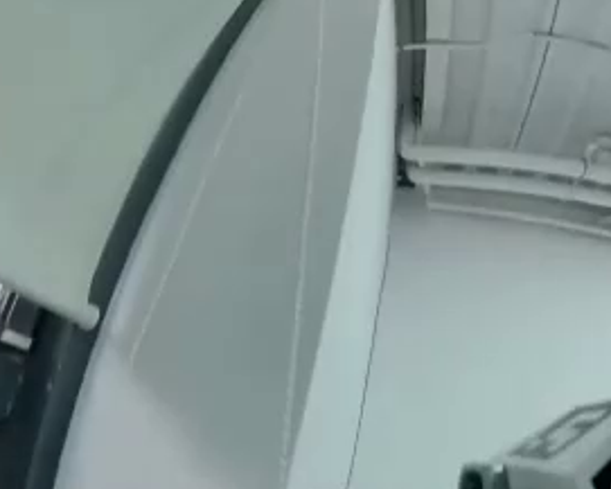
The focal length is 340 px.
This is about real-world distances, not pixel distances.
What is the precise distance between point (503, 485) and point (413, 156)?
1.857 m

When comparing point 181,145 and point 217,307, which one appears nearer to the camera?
point 217,307

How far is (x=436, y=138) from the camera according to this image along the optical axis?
74.12 inches

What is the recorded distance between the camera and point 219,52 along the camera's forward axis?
0.512 m

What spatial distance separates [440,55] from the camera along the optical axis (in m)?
1.495

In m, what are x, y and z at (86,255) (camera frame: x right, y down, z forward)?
(-0.215, 0.003, 0.303)

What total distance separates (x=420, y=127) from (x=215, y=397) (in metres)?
1.907

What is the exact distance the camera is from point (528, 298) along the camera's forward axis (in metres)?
1.777

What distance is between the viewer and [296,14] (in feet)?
1.842

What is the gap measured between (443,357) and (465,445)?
458mm

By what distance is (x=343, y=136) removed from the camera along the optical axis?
365 millimetres

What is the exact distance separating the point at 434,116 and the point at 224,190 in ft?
5.608

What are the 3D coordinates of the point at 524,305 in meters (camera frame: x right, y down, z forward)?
(1.245, 0.291, 1.756)

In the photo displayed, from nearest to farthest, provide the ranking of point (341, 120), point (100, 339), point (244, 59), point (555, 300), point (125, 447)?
1. point (125, 447)
2. point (100, 339)
3. point (341, 120)
4. point (244, 59)
5. point (555, 300)

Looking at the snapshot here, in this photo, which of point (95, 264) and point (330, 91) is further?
point (330, 91)

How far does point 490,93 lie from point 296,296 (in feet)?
6.595

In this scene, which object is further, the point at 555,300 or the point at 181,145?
the point at 555,300

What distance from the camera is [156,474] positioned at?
219mm

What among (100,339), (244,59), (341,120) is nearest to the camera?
(100,339)

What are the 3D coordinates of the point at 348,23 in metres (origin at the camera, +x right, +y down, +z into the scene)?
(0.068, -0.340, 0.503)

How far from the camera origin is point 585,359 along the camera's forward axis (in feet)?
5.093

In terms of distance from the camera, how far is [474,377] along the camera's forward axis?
1.561m

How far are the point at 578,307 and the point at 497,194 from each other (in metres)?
0.846
